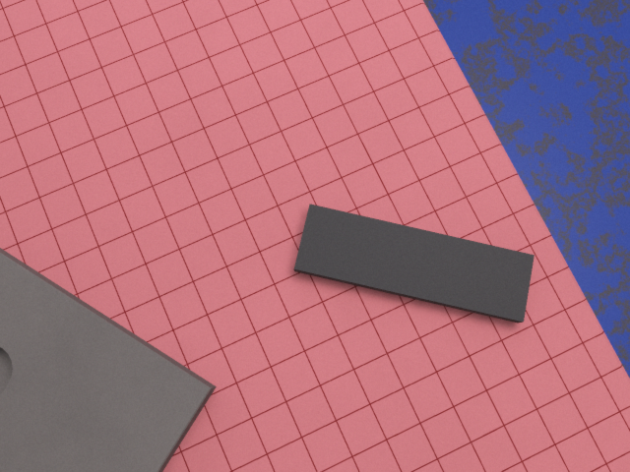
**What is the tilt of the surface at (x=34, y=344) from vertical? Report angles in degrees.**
90

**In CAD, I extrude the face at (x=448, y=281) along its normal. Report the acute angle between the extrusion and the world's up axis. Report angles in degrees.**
0

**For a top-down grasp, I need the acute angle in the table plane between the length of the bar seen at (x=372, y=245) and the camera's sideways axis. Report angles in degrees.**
13

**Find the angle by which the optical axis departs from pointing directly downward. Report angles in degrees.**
12

